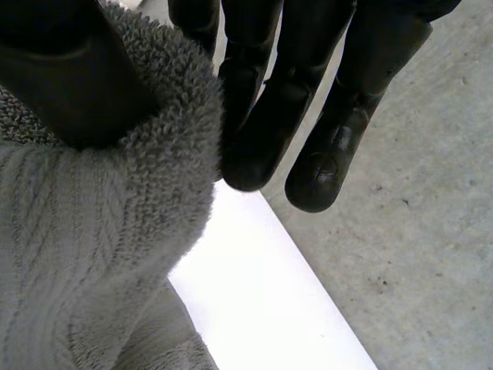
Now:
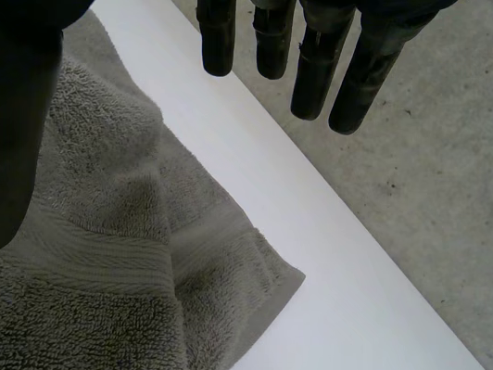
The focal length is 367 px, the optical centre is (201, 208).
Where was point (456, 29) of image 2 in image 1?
[461, 119]
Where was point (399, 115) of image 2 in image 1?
[396, 204]
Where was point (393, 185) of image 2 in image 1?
[385, 282]
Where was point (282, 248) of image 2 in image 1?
[234, 358]
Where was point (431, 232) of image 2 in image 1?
[427, 344]
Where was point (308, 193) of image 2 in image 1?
[284, 281]
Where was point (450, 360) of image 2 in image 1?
out of view
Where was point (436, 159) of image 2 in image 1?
[435, 258]
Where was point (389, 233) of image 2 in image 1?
[377, 338]
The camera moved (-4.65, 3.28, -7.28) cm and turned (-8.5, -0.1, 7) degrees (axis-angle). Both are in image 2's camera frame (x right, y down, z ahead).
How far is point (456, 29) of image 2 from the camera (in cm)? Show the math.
Same point in image 1: (461, 119)
Lens distortion: small
Corrected for the turn = (461, 119) rotated by (8.5, 0.1, -7) degrees = (460, 25)
Disparity in x = 460 − 456 = 4 px, too small to triangulate
Depth ≈ 52.1 cm
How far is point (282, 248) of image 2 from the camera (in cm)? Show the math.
Same point in image 1: (234, 358)
Lens distortion: small
Corrected for the turn = (234, 358) rotated by (8.5, 0.1, -7) degrees = (247, 293)
Disparity in y = 293 − 248 = 45 px
Pixels from centre = 293 − 208 = 85 px
Depth = (focal length × move down − pixels from centre × move ahead) ÷ disparity = (367 × 3.28 − 85 × (-7.28)) ÷ 45 = (1203.76 − (-618.8)) ÷ 45 = 1822.56 ÷ 45 = 40.5 cm
